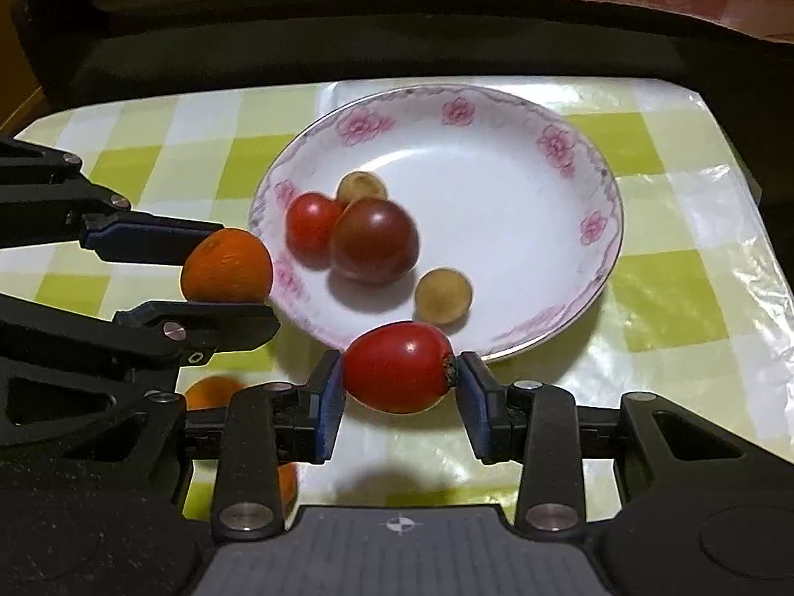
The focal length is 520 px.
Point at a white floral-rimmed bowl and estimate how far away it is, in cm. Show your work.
Location: (511, 200)
Opposite edges: (252, 206), (622, 233)
Apparent span = √((622 − 252)² + (233 − 206)²) = 371 px
Actual span ≈ 18.1 cm
Distance = focal length × actual span ÷ apparent span = 520 × 18.1 ÷ 371 = 25.4 cm
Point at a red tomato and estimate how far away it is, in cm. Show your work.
Location: (394, 368)
Opposite edges: (398, 322), (398, 413)
Apparent span = 413 − 322 = 91 px
Actual span ≈ 2.6 cm
Distance = focal length × actual span ÷ apparent span = 520 × 2.6 ÷ 91 = 14.9 cm
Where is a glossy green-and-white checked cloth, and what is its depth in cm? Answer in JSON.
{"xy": [695, 318], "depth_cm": 22.6}
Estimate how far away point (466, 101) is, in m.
0.304
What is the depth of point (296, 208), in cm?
25.5
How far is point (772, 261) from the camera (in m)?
0.233
